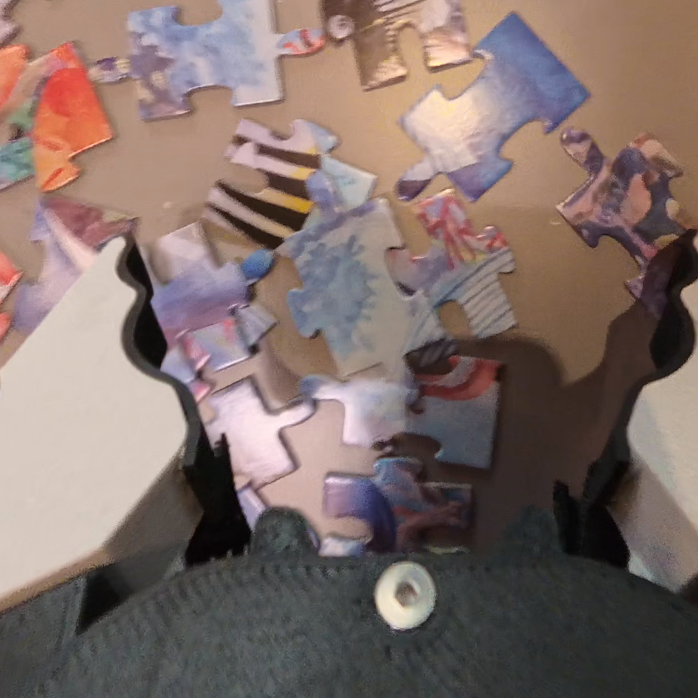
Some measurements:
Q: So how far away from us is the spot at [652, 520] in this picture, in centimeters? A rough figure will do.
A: About 6 cm
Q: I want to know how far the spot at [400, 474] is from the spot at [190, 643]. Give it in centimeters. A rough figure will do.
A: About 11 cm
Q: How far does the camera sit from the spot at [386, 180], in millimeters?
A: About 140 mm
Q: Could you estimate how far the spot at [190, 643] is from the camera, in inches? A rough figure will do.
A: About 2 in
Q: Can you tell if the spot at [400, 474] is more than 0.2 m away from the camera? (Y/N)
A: N
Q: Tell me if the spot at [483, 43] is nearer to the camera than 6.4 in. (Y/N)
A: Y
